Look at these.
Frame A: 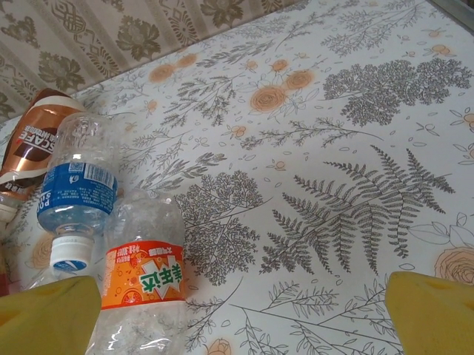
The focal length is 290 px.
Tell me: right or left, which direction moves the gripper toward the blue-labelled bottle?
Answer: Left.
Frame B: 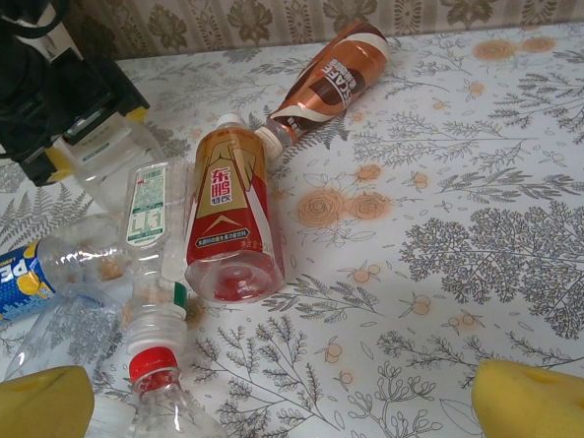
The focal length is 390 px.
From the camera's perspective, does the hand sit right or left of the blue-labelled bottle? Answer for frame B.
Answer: Right.
